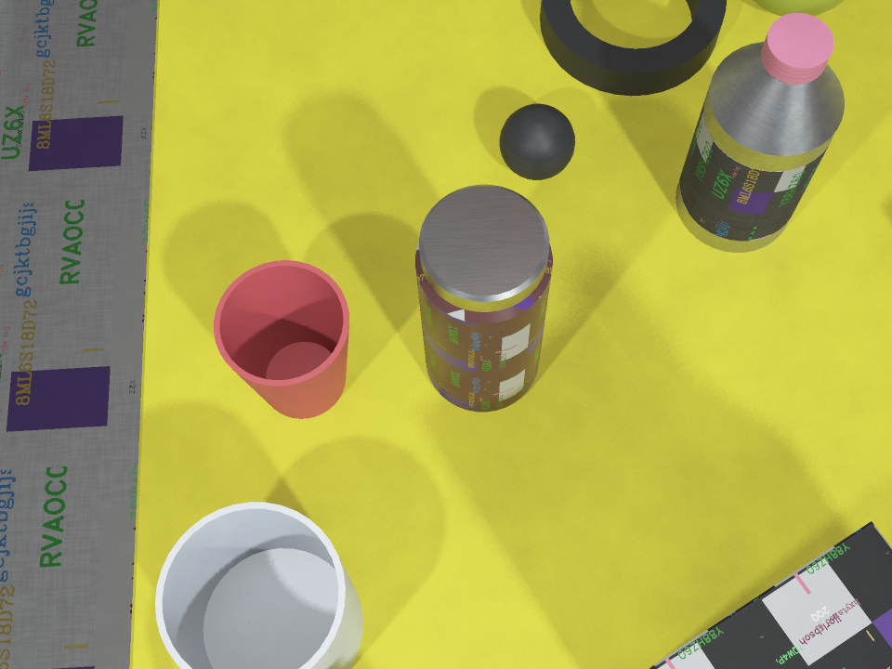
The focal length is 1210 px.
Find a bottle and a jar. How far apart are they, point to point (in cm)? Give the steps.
Bottle: pixel (761, 136), depth ≈ 57.4 cm
Jar: pixel (483, 295), depth ≈ 50.8 cm
Difference across the image ≈ 15.5 cm
Depth difference = 57.4 - 50.8 = 6.6 cm
Straight-line distance = √(difference across the image² + depth difference²) = √(15.5² + 6.6²) = 16.8 cm
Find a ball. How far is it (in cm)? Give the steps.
Position in the image: (537, 141)
Edge pixels: (537, 104), (537, 179)
Size in the image = 179 - 104 = 75 px
Physical size ≈ 4.1 cm
Depth = focal length · physical size / size in the image = 1210 · 4.1 / 75 = 66.1 cm
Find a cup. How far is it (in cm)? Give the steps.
Position in the image: (286, 335)
Edge pixels: (237, 278), (344, 386)
Size in the image = √((344 - 237)² + (386 - 278)²) = 152 px
Physical size ≈ 8.0 cm
Depth = focal length · physical size / size in the image = 1210 · 8.0 / 152 = 63.7 cm
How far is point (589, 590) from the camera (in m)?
0.609
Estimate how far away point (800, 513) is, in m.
0.621
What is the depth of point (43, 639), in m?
1.202
